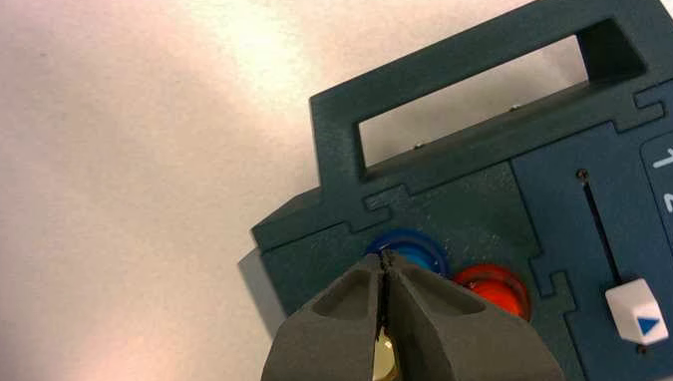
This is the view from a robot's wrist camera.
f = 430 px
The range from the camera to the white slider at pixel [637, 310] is 13.7 cm.
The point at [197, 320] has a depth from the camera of 27.5 cm.
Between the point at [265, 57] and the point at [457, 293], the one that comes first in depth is the point at [457, 293].
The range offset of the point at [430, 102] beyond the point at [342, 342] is 15.7 cm.
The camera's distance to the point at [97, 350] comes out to 28.9 cm.
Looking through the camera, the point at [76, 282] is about 28.3 cm away.
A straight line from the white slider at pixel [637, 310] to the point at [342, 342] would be 11.7 cm long.
